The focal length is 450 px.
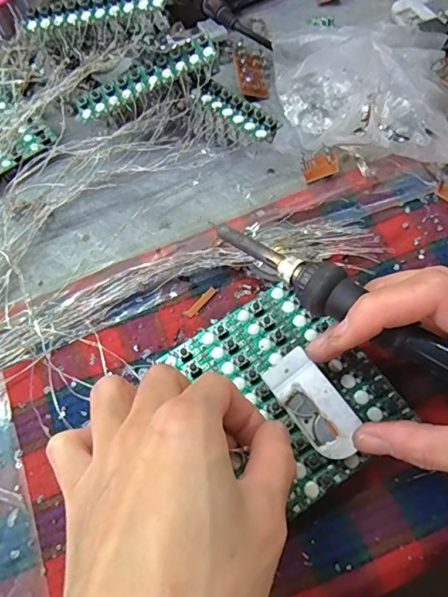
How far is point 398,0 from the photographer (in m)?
0.356

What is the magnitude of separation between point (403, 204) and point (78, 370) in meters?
0.212

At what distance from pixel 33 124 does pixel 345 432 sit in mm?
279

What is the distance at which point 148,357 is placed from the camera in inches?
9.64

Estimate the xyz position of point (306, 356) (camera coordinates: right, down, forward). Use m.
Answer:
(0.038, 0.027, 0.210)

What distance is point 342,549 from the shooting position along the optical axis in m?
0.197

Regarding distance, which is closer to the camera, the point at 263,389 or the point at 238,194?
the point at 263,389

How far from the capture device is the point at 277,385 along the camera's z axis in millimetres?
210

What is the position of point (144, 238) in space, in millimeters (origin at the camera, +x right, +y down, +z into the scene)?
(-50, -37, 282)

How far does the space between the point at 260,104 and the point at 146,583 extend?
0.304 meters

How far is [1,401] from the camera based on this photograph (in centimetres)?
23.7

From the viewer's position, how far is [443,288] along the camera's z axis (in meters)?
0.161

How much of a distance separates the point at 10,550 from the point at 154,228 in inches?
7.31

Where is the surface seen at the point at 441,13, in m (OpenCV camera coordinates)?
(0.164, -0.215, 0.341)

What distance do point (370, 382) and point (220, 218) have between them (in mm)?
135

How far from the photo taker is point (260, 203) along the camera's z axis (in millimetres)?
288

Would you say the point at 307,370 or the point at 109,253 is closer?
the point at 307,370

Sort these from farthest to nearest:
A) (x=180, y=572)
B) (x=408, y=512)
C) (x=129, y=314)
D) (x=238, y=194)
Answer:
(x=238, y=194) > (x=129, y=314) > (x=408, y=512) > (x=180, y=572)

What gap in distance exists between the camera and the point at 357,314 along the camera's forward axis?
0.171m

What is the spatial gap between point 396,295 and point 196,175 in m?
0.178

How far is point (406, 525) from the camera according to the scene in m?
0.199

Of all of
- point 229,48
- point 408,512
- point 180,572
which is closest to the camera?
point 180,572
